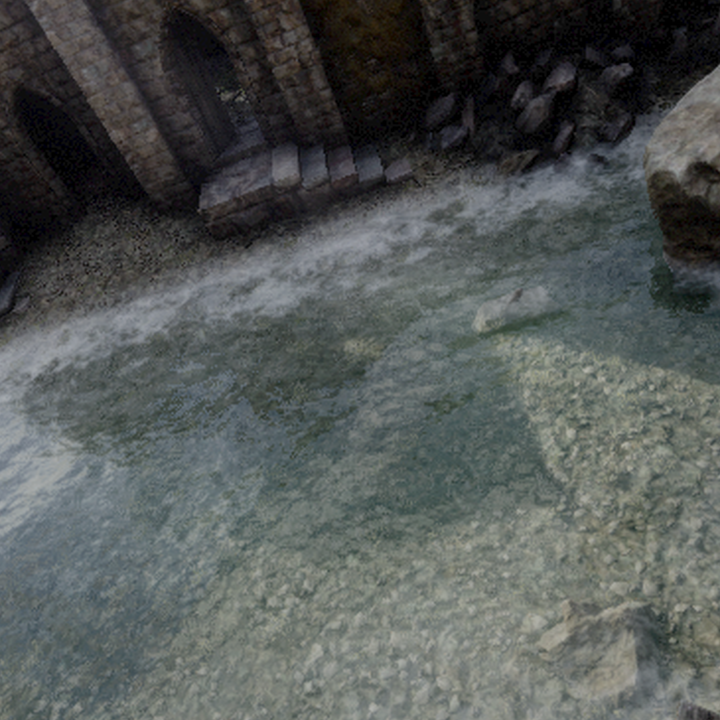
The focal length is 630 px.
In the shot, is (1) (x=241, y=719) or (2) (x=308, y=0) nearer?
(1) (x=241, y=719)

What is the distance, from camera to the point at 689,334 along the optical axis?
11929 millimetres

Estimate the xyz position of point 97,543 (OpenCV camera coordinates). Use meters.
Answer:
(-5.29, 3.75, 12.70)

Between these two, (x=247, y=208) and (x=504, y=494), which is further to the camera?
(x=247, y=208)

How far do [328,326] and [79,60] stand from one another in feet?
32.1

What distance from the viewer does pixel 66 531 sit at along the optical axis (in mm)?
13171

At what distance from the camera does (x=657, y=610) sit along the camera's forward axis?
8320 mm

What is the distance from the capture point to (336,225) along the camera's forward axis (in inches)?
699

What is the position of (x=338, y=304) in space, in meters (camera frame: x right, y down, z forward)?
(-0.52, -1.31, 15.84)

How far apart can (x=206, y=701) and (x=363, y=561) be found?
325cm

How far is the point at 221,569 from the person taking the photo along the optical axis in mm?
11316

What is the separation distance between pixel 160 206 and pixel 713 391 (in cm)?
1620

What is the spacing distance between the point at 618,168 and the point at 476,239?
4.07 m

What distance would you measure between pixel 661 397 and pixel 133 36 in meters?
15.9

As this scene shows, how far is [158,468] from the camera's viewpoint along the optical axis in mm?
13727

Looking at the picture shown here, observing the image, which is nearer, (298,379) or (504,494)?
(504,494)

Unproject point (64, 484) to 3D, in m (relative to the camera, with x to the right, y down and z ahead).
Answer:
(-6.65, 2.85, 14.29)

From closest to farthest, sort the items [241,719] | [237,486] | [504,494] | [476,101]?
[241,719] → [504,494] → [237,486] → [476,101]

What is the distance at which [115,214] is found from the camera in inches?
826

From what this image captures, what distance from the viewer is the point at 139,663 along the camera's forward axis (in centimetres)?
1038

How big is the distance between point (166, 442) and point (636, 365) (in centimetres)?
1003

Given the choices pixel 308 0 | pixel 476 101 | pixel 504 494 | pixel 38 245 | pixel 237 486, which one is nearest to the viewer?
pixel 504 494

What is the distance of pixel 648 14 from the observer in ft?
58.5
